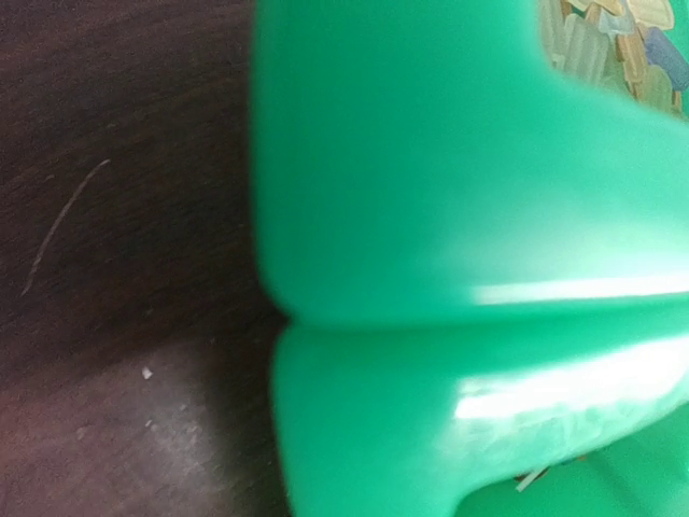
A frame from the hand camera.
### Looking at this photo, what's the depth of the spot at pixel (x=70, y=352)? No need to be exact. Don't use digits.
ten centimetres

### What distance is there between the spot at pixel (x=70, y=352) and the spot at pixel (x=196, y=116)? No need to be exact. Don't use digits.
ten centimetres

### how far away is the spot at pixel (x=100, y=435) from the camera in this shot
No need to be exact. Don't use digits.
eleven centimetres

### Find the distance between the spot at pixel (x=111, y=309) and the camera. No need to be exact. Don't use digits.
eleven centimetres

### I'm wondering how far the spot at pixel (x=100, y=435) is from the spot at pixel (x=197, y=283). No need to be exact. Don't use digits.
seven centimetres

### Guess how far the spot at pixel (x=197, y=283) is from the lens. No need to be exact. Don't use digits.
twelve centimetres

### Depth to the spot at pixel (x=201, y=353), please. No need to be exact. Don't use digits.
thirteen centimetres

